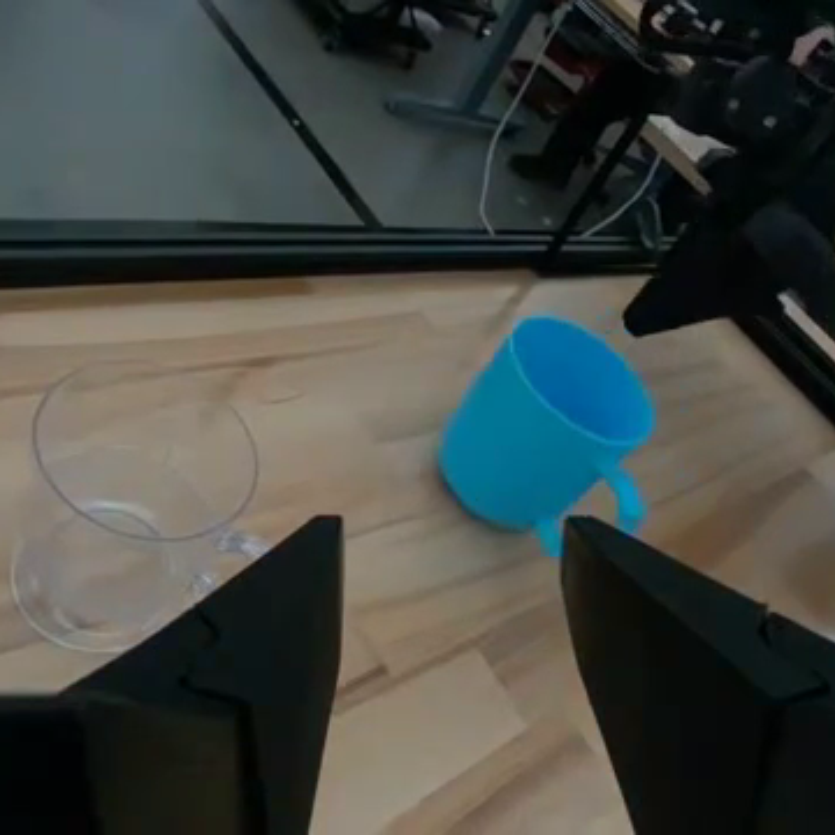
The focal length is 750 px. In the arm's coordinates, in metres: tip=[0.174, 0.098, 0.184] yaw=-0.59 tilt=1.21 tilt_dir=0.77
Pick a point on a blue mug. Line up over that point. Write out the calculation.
Blue mug: at (541, 441)
Spot straight below the gripper: below the picture
Error right in the picture ~ 0.136 m
Error up in the picture ~ 0.191 m
Picture right, in the arm's axes = (cos(yaw), sin(yaw)) = (cos(-0.59), sin(-0.59)) = (0.831, -0.556)
Picture up, in the arm's axes = (-sin(yaw), cos(yaw)) = (0.556, 0.831)
Move = error right * picture right + error up * picture up = 0.136 * (0.831, -0.556) + 0.191 * (0.556, 0.831) = (0.219, 0.083) m
New position = tip + move = (0.174, 0.098) + (0.219, 0.083) = (0.393, 0.181) m
Distance to move = sqrt(0.219**2 + 0.083**2) = 0.234 m
Lined up to begin with (within 0.02 m)? 0.234 >= 0.02, so no
